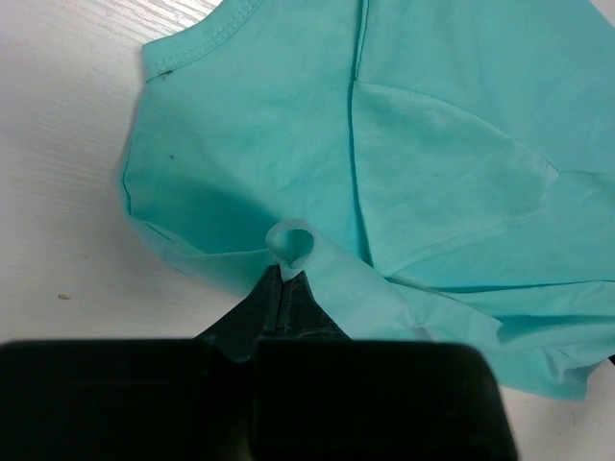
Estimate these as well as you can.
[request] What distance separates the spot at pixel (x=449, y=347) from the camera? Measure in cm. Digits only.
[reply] 3.4
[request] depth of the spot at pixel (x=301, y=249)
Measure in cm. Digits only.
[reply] 16.6
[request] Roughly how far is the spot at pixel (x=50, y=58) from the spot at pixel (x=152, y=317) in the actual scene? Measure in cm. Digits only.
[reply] 15.5
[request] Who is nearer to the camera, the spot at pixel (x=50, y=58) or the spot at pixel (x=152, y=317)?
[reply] spot at pixel (x=50, y=58)
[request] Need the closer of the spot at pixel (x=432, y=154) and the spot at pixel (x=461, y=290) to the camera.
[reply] spot at pixel (x=432, y=154)
